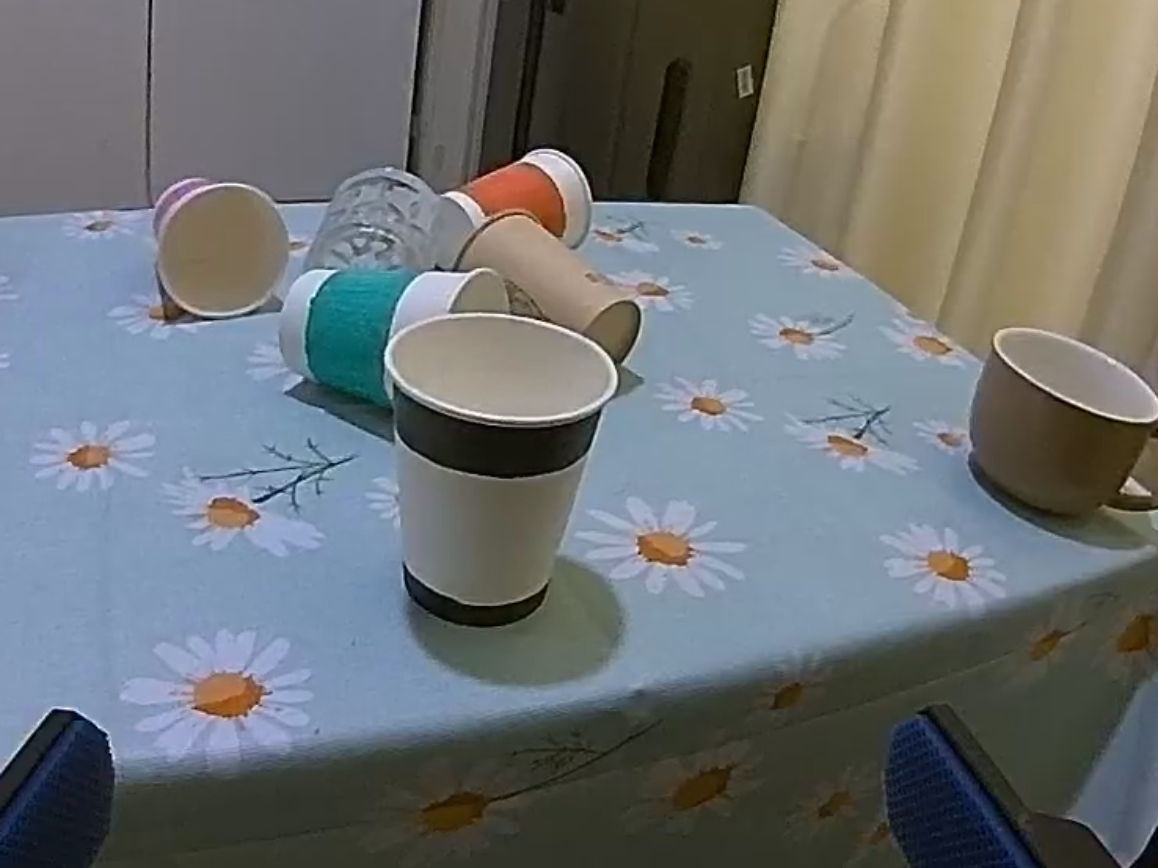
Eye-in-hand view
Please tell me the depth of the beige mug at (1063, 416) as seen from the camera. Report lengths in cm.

40.7 cm

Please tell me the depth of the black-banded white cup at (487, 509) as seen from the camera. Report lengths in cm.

30.5 cm

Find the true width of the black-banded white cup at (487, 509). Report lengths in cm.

5.8 cm

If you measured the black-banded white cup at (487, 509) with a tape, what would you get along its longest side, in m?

0.108 m

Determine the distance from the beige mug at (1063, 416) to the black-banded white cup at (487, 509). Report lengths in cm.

29.2 cm

